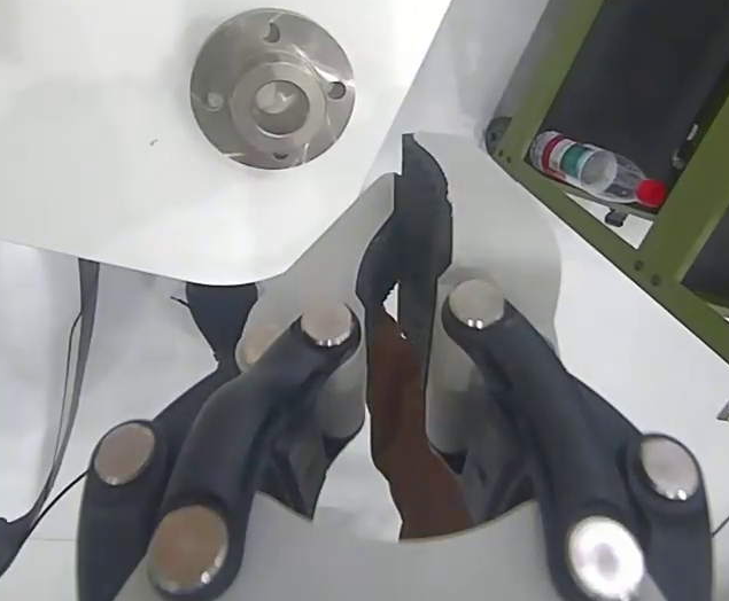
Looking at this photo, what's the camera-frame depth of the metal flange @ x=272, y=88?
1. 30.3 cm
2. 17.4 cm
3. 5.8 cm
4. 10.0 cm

2

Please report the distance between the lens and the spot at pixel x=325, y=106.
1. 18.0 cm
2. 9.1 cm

1

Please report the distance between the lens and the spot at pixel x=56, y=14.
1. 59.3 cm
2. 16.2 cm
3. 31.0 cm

2

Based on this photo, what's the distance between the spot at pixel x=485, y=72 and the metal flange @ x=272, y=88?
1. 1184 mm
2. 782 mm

2

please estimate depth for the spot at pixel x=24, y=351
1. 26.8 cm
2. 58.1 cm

2

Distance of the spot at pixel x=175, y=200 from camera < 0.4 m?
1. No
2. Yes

2

